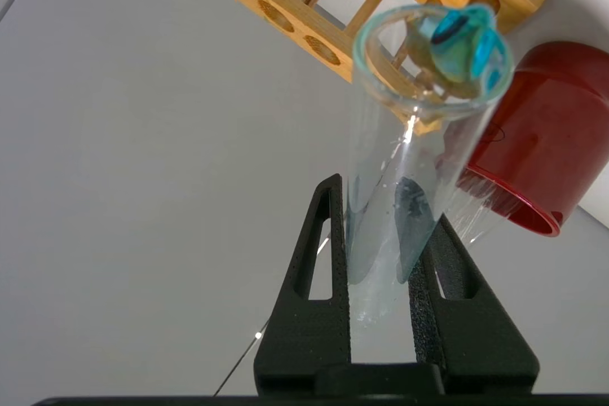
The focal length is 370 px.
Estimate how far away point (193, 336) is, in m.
0.408
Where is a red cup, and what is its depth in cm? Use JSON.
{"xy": [551, 138], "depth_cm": 18.6}
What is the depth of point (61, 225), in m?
0.388
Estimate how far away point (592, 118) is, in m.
0.187
